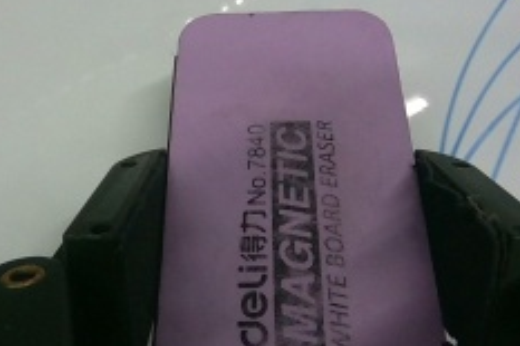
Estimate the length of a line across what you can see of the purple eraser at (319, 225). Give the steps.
Real span ≈ 4.4 cm
Edges: (166, 225), (422, 225)
Span in the image = 422 - 166 = 256 px
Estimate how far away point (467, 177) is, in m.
0.08
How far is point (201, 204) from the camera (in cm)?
8.5
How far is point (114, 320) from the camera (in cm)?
7.0
